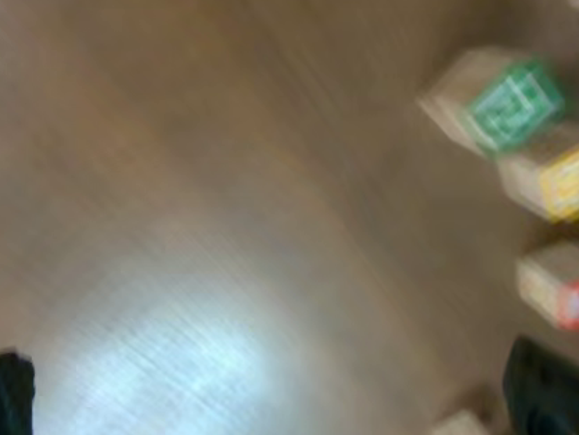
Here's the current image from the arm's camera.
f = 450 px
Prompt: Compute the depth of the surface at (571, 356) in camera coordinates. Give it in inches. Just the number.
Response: 12.2

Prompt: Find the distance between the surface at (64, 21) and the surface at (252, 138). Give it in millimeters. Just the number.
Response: 87

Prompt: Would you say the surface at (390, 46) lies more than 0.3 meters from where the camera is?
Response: Nope

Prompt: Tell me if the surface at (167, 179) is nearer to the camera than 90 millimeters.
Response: Nope

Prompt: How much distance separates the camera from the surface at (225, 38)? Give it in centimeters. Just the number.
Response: 17.9

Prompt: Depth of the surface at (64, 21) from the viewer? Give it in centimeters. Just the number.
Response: 16.4

